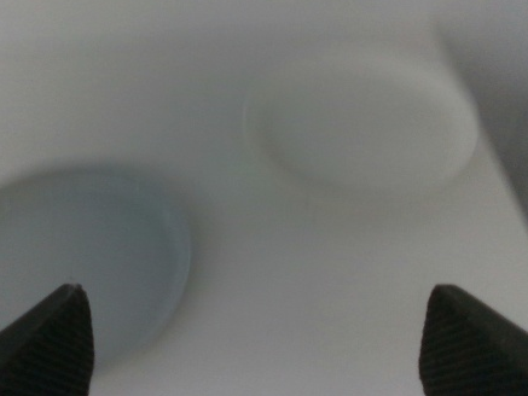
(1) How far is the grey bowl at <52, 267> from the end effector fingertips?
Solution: approx 306 millimeters
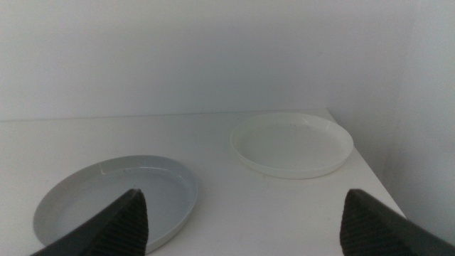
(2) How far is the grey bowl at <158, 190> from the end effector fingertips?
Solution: approx 327 millimeters
